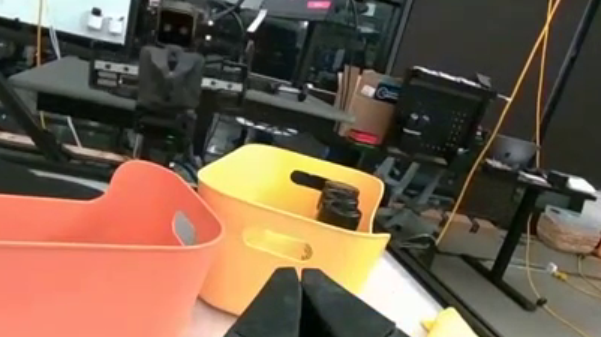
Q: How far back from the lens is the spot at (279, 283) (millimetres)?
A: Somewhere near 95 millimetres.
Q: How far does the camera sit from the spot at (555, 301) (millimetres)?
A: Maybe 3348 millimetres.
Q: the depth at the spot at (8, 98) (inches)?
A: About 26.0 inches.
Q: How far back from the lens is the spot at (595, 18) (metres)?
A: It's roughly 3.611 metres from the lens.
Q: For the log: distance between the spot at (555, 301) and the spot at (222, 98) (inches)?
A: It's about 135.2 inches.
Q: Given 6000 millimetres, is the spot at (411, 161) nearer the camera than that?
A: yep
